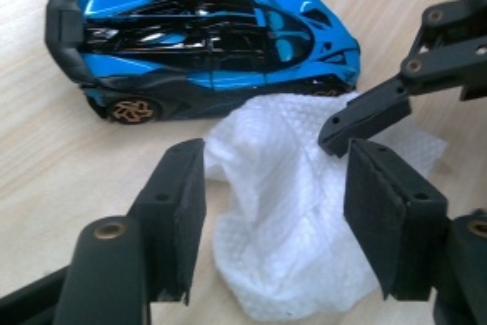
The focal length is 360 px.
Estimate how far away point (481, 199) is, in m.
0.187
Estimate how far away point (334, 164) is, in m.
0.155
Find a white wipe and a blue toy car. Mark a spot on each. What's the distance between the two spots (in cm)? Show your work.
White wipe: pixel (289, 220), depth ≈ 13.4 cm
Blue toy car: pixel (205, 49), depth ≈ 15.8 cm
Gap in the image plane ≈ 7.7 cm
Depth gap = 15.8 - 13.4 = 2.4 cm
Distance = √(gap in the image plane² + depth gap²) = √(7.7² + 2.4²) = 8.1 cm
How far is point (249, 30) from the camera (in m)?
0.164
